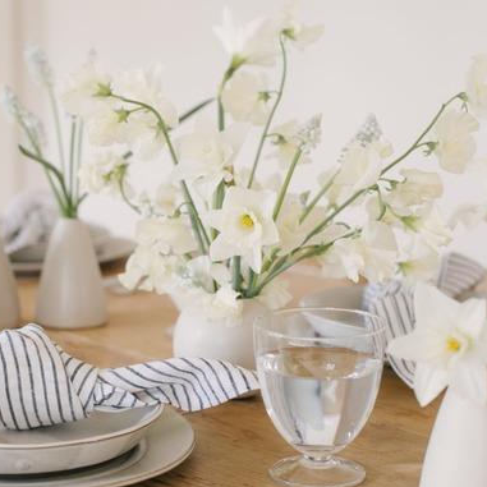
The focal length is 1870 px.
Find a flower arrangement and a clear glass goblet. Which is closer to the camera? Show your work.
Flower arrangement: pixel (253, 189), depth ≈ 150.4 cm
Clear glass goblet: pixel (318, 389), depth ≈ 133.1 cm
Depths: 133.1 < 150.4
Closer to the camera: clear glass goblet
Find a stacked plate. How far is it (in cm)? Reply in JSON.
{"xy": [18, 454], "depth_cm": 133.4}
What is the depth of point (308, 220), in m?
1.533
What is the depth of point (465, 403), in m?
1.297
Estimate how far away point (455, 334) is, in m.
1.255
